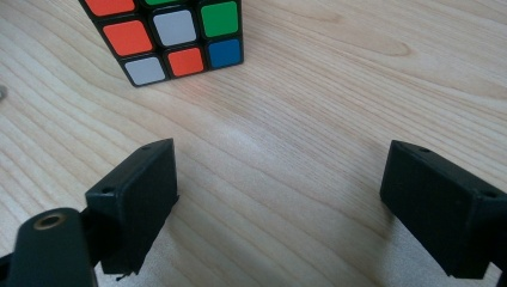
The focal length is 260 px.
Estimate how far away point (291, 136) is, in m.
0.112
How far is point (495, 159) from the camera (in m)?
0.107
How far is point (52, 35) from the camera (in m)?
0.143
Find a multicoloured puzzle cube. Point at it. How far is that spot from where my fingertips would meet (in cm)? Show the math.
Where the fingertips would meet: pixel (273, 158), depth ≈ 11.2 cm
Multicoloured puzzle cube: pixel (173, 38), depth ≈ 10.7 cm
Ahead = object depth - fingertip depth = 10.7 - 11.2 = -0.5 cm
Right of the fingertips ≈ -4.1 cm
Down from the fingertips ≈ -5.0 cm
Total distance = √(ahead² + right² + down²) = √((-0.5)² + (-4.1)² + (-5.0)²) = 6.5 cm
